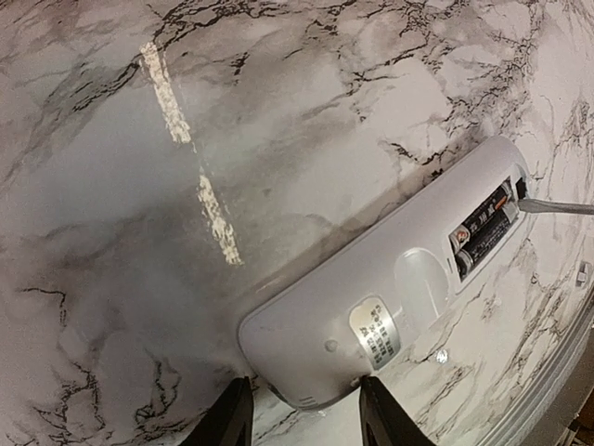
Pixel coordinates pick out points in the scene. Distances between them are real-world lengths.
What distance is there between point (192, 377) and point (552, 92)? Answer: Close to 27.0cm.
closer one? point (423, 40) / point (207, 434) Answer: I'd say point (207, 434).
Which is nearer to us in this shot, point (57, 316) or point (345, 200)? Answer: That's point (57, 316).
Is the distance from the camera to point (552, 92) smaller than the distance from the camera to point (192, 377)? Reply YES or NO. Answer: NO
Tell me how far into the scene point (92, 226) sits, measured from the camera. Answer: Its depth is about 7.1cm.
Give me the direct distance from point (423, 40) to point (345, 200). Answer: 7.7cm or so.
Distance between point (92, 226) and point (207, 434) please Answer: About 6.1cm.
